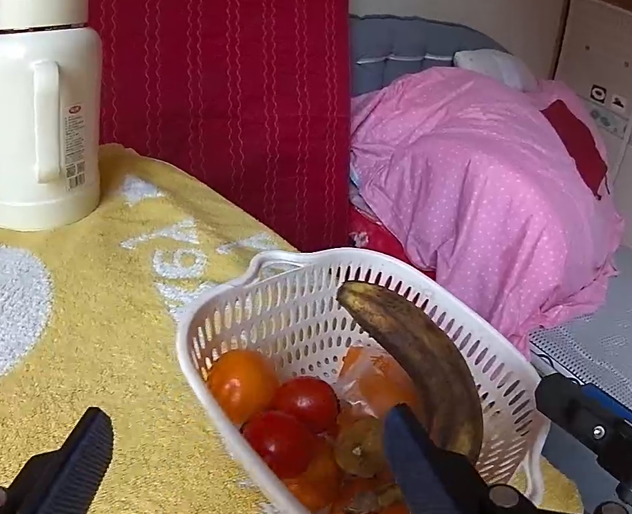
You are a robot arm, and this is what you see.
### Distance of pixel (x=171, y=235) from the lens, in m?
0.364 m

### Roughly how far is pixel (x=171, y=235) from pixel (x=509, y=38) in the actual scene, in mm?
2818 mm

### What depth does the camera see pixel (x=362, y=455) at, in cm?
16.5 cm

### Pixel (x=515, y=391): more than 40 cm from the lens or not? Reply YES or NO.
NO

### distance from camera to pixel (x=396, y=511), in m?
0.158 m

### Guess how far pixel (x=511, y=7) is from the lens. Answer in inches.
88.1 in

